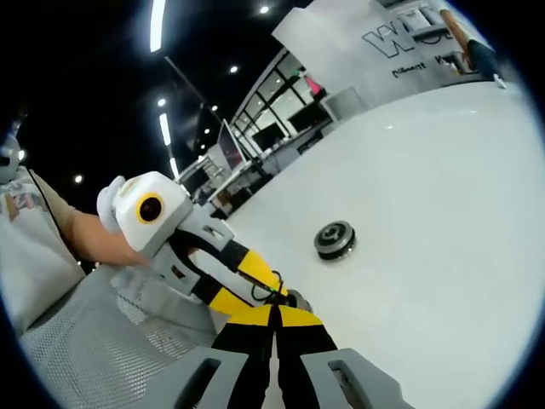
- What is the depth value of the spot at pixel [121, 215]? Use millimeters. Tell me briefly.
- It's 106 mm away.
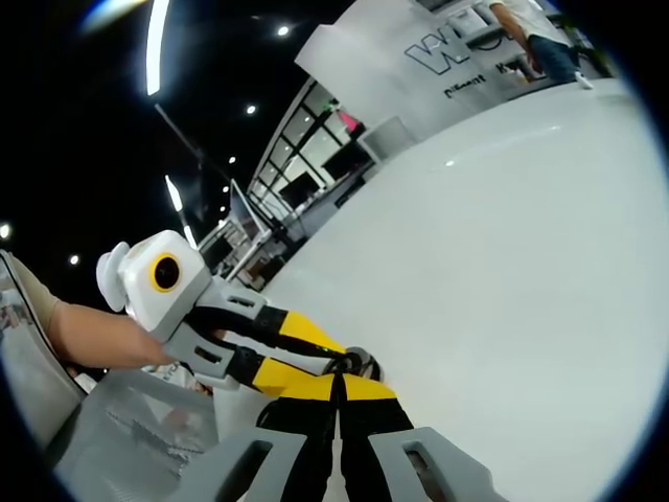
- What is the depth value of the spot at pixel [306, 185]? Use millimeters. Tell me briefly.
- It's 2621 mm away.
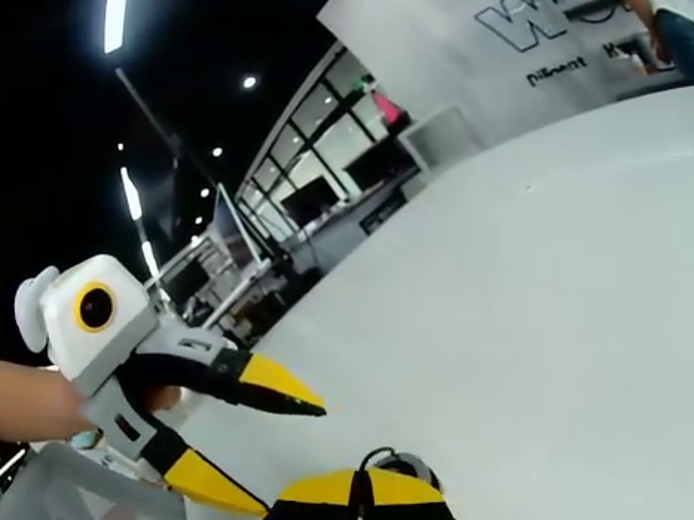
- What is the depth value of the spot at pixel [382, 164]? Use millimeters. Tell me briefly.
- It's 3101 mm away.
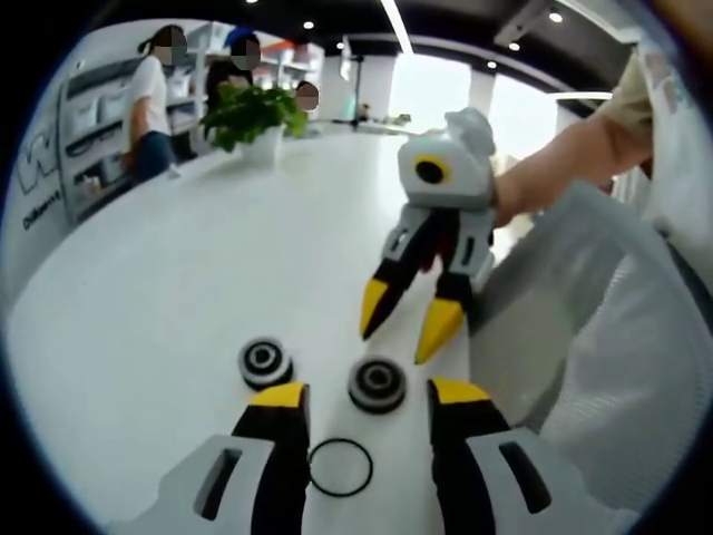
- What is the depth value of the spot at pixel [168, 261]? Use millimeters. Tell me briefly.
- It's 261 mm away.
